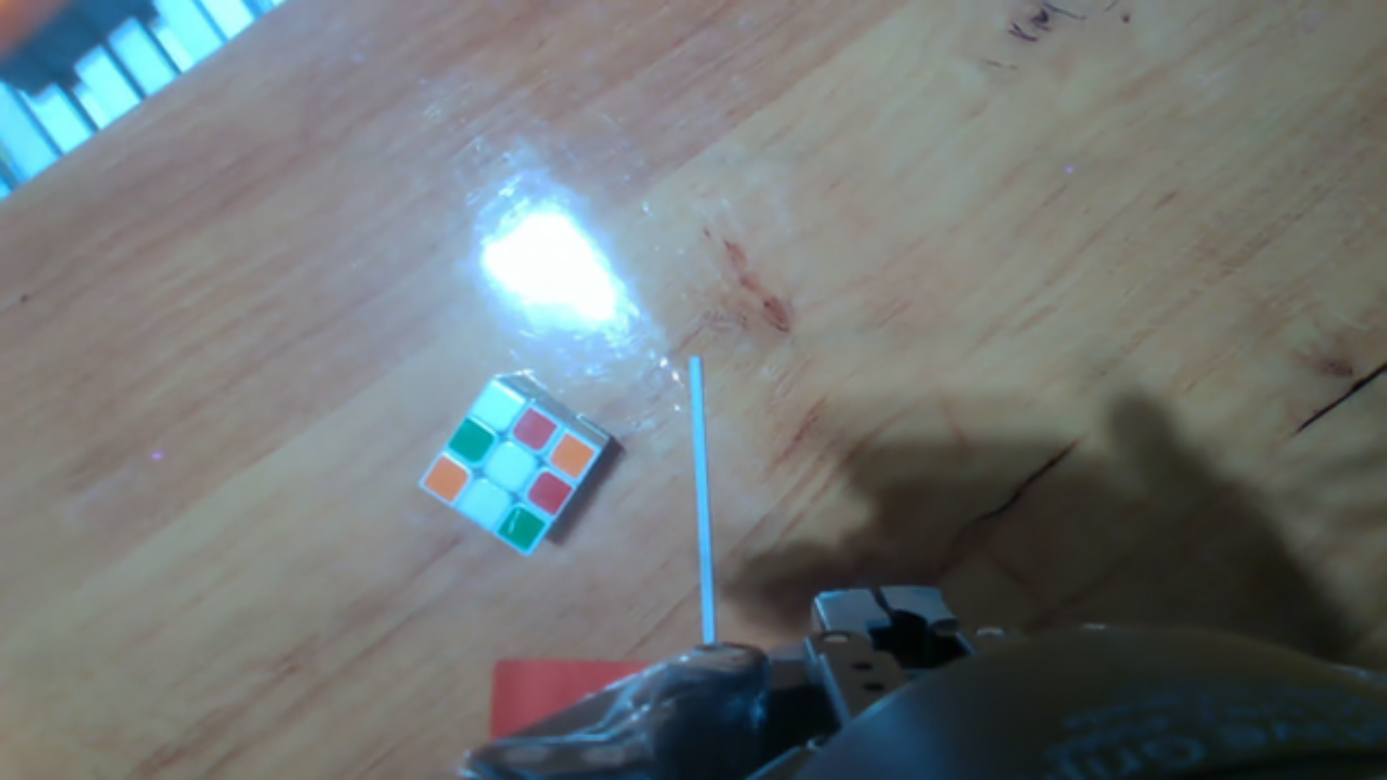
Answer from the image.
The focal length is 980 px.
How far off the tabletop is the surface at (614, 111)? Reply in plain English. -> Measured up from the tabletop, the surface at (614, 111) is at 0.0 centimeters.
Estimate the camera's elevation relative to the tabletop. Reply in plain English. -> The camera is 46.1 centimeters above the tabletop.
